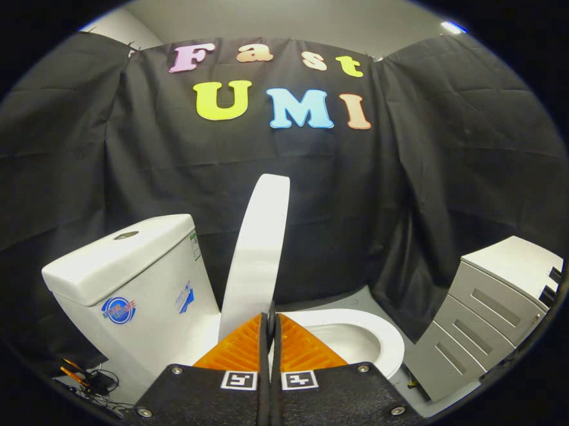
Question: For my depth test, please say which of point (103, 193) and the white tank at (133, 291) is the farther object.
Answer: point (103, 193)

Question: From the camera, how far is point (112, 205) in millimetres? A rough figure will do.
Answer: 794

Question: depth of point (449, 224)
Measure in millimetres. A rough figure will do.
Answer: 828

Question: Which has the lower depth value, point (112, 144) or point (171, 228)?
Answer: point (171, 228)

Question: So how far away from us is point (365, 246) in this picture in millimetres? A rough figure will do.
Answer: 1214

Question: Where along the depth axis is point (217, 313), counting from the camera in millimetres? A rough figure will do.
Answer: 484

